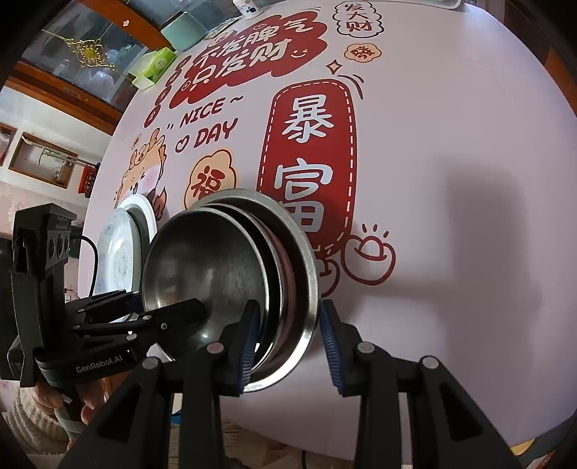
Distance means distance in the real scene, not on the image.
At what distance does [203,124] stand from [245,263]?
251mm

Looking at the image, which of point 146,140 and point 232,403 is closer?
point 232,403

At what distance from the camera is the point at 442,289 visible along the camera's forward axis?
13.8 centimetres

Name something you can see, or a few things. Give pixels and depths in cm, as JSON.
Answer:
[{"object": "bench", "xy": [450, 126], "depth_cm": 14.5}]

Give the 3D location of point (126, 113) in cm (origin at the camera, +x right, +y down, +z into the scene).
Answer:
(-54.4, -44.9, 47.6)

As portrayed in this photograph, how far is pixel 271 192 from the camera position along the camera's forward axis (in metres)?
0.204

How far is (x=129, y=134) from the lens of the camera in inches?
15.77

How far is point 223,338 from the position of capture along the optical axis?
0.282 feet

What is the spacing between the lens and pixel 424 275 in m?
0.145

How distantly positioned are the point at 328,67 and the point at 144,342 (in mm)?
334

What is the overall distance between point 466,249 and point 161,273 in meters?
0.244

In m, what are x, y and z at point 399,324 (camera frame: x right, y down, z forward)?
(0.084, 0.059, 0.147)

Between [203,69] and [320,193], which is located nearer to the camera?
[320,193]

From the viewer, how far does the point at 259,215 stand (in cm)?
14.2

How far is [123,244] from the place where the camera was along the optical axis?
0.913ft

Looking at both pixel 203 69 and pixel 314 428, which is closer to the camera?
pixel 314 428

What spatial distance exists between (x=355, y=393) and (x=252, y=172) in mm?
210

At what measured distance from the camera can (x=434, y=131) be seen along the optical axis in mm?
152
